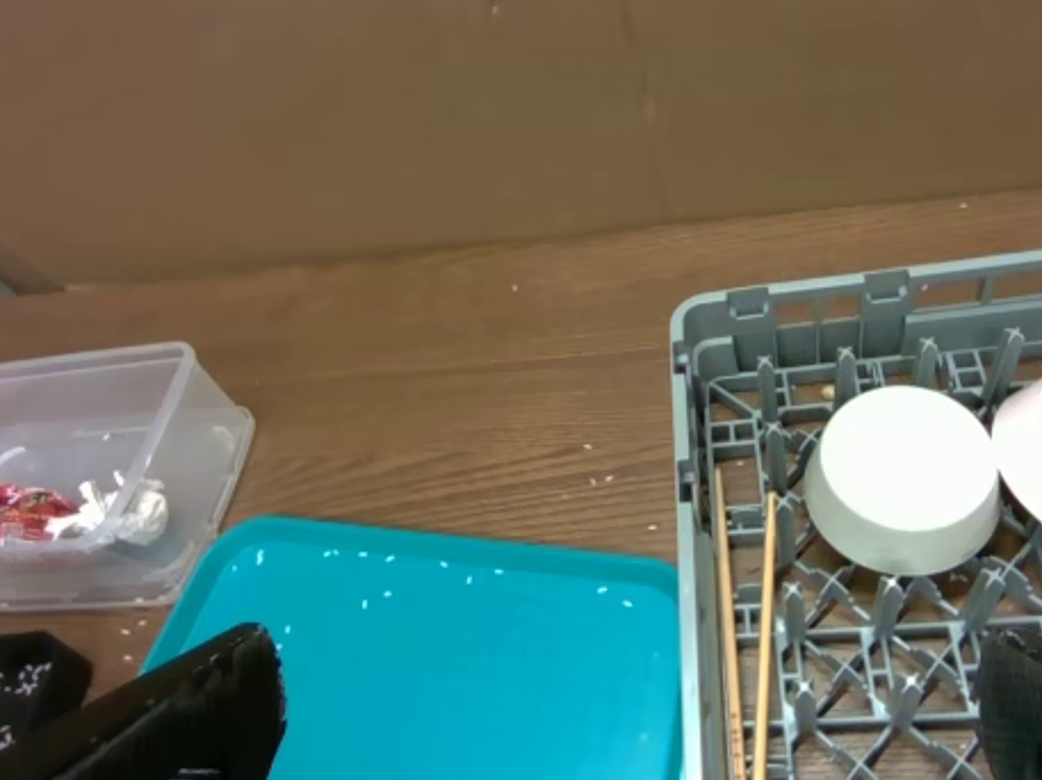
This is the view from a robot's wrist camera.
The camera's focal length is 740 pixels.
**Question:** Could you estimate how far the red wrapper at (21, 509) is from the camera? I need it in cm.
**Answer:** 63.8 cm

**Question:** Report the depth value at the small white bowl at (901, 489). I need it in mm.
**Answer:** 421 mm

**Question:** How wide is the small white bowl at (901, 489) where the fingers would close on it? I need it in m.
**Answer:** 0.107 m

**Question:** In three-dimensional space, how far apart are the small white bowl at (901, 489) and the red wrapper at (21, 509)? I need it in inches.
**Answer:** 28.3 in

